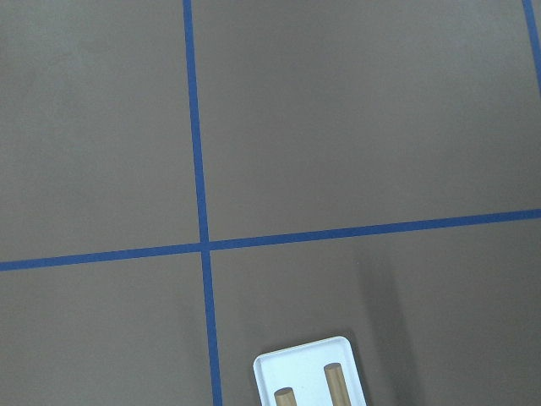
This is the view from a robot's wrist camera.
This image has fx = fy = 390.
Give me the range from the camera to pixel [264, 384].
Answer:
approximately 42.0 centimeters
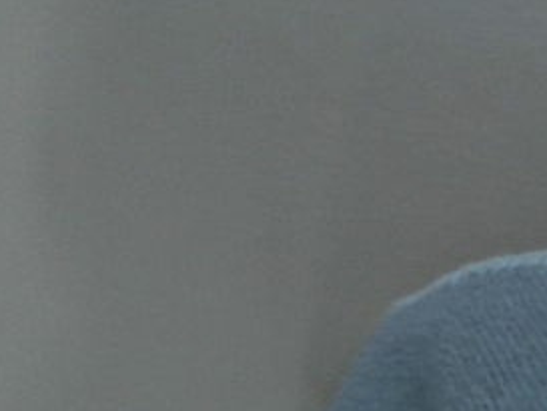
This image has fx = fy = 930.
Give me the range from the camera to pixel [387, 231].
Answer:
approximately 22.4 centimeters
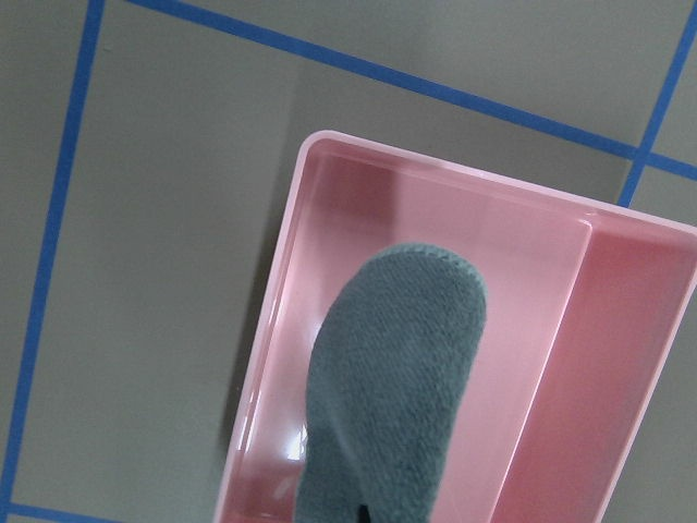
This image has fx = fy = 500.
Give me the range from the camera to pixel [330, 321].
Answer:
approximately 22.9 centimeters
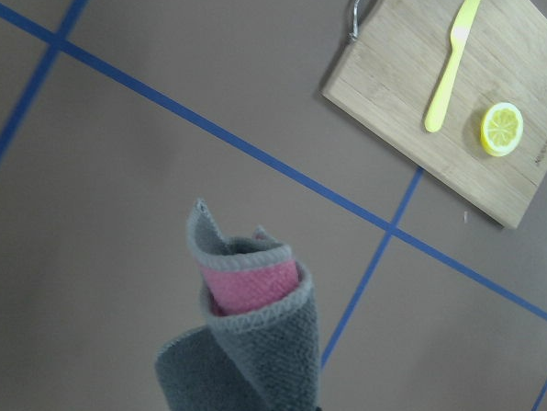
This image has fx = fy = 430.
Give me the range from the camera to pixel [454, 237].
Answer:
approximately 54.6 centimeters
